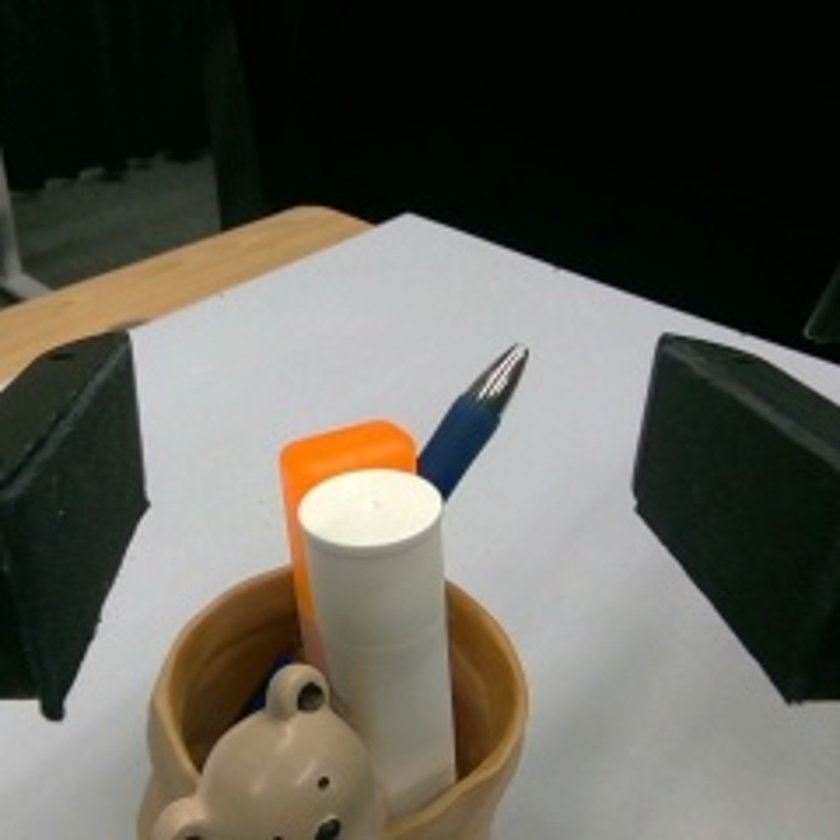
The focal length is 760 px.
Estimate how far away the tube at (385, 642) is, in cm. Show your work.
Real size ≈ 2.2 cm
Edges: (323, 646), (445, 640)
Apparent size = √((445 − 323)² + (646 − 640)²) = 122 px
Depth = focal length × real size / apparent size = 760 × 2.2 / 122 = 13.7 cm
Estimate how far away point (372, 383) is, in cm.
38.9
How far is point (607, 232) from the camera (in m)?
0.938
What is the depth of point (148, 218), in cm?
215.1
